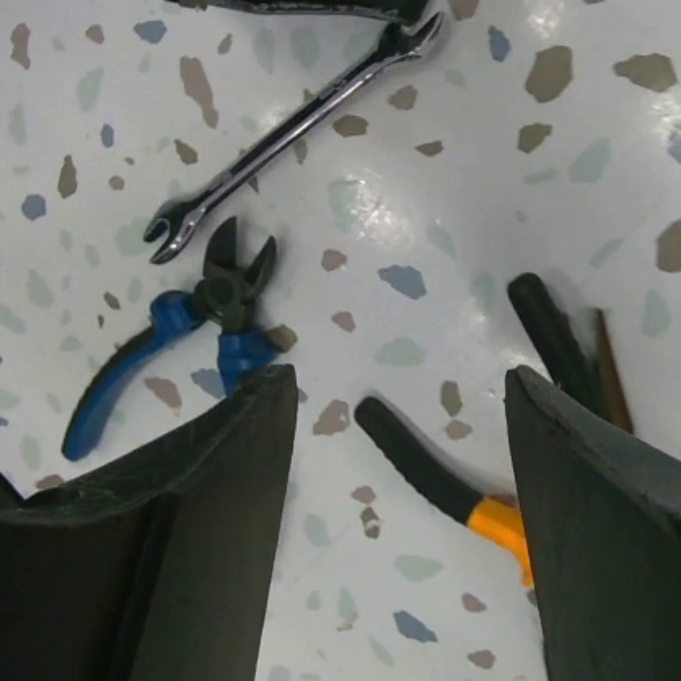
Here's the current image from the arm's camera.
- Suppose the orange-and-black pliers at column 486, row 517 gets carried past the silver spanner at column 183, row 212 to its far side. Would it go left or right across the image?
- left
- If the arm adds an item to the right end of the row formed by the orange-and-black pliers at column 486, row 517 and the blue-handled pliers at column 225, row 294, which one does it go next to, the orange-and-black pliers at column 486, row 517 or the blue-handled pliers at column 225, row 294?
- the orange-and-black pliers
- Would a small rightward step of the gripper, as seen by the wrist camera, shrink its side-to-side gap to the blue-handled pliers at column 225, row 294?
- no
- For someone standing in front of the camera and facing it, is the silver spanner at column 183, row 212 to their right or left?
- right
